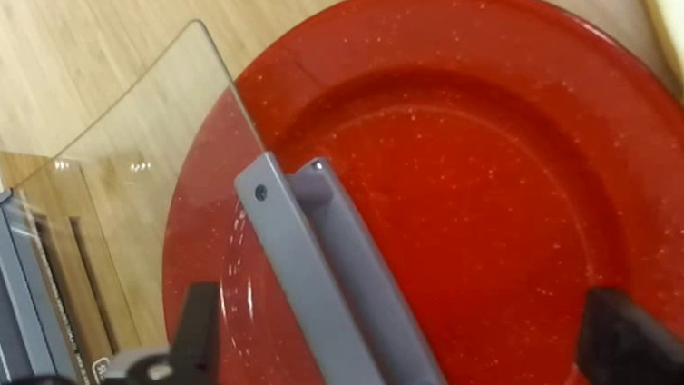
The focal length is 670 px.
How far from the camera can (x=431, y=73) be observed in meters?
0.29

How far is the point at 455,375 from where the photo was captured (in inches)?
11.44

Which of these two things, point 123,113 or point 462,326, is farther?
point 123,113

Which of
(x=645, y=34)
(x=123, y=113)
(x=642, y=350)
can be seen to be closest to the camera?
(x=642, y=350)

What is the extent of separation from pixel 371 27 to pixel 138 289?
20.3 centimetres

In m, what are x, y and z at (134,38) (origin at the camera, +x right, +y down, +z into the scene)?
(-0.127, -0.094, 0.402)

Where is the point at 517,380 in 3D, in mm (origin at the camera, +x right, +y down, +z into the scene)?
(72, 77, 278)

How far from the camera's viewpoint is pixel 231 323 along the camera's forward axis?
336 millimetres

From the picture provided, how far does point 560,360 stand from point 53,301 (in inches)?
9.91

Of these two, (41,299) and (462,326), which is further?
(41,299)

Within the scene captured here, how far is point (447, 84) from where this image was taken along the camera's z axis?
29.4 centimetres

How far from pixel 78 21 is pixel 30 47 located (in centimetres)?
5.2

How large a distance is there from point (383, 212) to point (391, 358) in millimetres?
69

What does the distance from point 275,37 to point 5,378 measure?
22.5 cm

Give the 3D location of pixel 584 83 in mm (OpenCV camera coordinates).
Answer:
(88, -40, 257)

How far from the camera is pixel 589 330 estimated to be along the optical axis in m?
0.16

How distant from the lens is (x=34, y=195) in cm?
36.7

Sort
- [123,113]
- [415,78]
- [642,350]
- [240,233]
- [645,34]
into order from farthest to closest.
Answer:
1. [123,113]
2. [240,233]
3. [415,78]
4. [645,34]
5. [642,350]

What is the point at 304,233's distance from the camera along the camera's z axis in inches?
10.54

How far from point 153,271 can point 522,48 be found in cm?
23.3

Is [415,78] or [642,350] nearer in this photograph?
[642,350]

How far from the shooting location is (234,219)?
0.34 metres

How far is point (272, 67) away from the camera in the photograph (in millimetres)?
328
